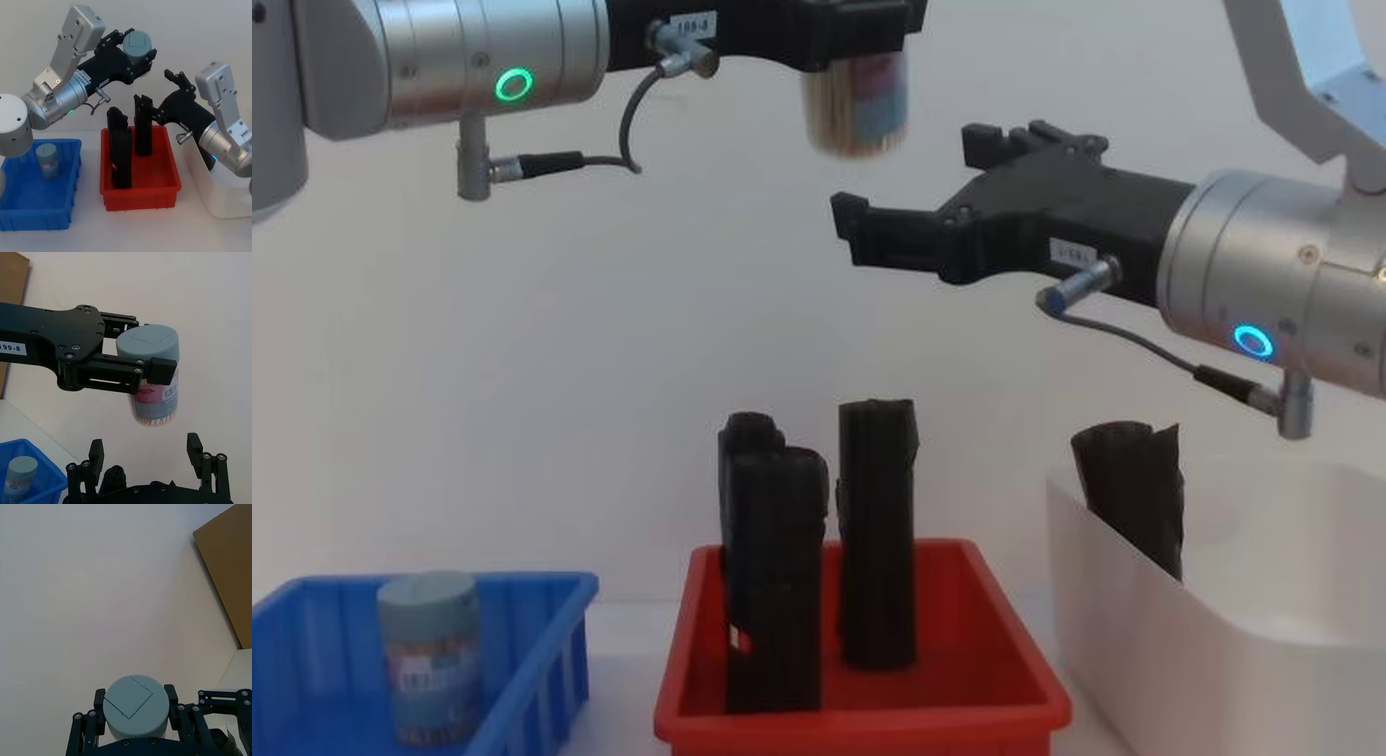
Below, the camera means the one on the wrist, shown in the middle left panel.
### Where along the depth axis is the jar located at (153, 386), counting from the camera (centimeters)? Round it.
It's 16 cm away.

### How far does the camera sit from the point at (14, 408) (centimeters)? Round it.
Roughly 75 cm from the viewpoint.

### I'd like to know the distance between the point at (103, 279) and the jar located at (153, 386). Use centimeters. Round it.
It's about 45 cm.

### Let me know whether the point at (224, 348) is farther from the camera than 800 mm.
no

